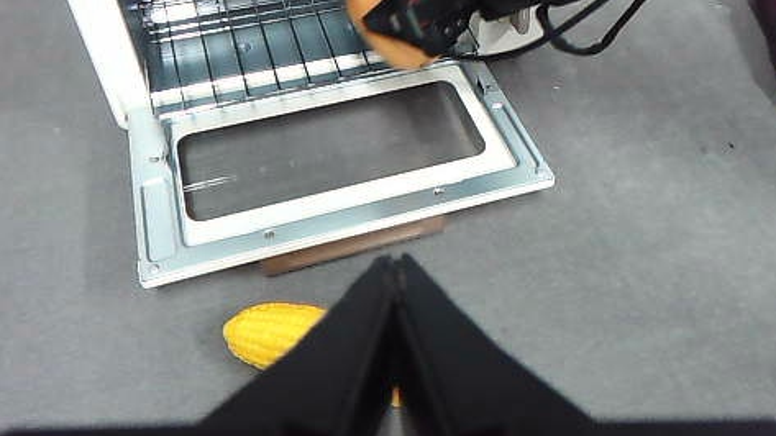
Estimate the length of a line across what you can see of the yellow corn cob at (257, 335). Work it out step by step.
Physical size ≈ 4.9 cm
Opposite edges: (234, 356), (295, 303)
Size in pixels = √((295 − 234)² + (356 − 303)²) = 81 px
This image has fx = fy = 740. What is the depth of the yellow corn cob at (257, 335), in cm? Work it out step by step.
Distance = focal length × physical size / size in pixels = 740 × 4.9 / 81 = 44.8 cm
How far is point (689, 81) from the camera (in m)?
0.653
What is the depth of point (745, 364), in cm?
48.4
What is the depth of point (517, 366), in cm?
9.0
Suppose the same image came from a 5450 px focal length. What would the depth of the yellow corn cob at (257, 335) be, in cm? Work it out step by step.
Distance = focal length × physical size / size in pixels = 5450 × 4.9 / 81 = 329.7 cm
